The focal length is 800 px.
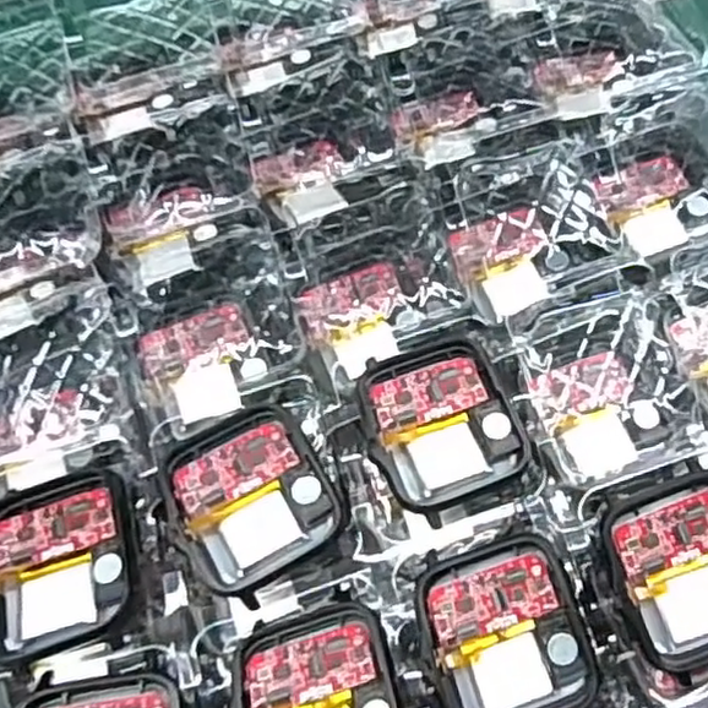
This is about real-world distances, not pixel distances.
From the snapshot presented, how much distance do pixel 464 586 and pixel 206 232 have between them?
0.141m

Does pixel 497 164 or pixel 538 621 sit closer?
pixel 538 621

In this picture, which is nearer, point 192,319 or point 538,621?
point 538,621

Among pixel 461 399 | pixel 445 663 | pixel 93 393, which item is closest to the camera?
pixel 445 663

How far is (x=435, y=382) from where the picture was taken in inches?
8.46

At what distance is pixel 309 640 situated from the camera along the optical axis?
202 mm

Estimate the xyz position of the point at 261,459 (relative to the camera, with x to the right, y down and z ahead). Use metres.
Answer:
(-0.023, 0.028, 0.218)

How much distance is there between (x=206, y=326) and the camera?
0.811 feet

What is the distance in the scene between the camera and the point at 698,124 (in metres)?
0.235

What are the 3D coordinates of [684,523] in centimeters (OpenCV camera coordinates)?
(8.3, 4.3, 18.8)

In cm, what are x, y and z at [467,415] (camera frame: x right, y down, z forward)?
(3.1, 1.7, 21.3)

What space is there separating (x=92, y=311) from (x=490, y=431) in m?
0.121

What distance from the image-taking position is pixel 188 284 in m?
0.245

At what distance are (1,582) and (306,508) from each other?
77mm

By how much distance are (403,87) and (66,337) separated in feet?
0.418

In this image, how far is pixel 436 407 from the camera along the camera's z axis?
212 mm

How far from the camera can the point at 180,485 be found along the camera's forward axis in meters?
0.216

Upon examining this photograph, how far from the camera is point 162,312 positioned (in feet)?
0.811

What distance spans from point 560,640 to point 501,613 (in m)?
0.015

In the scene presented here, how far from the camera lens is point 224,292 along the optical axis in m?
0.245

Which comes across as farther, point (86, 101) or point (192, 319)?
point (86, 101)

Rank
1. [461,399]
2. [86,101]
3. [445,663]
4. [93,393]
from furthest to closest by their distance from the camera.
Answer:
[86,101], [93,393], [461,399], [445,663]
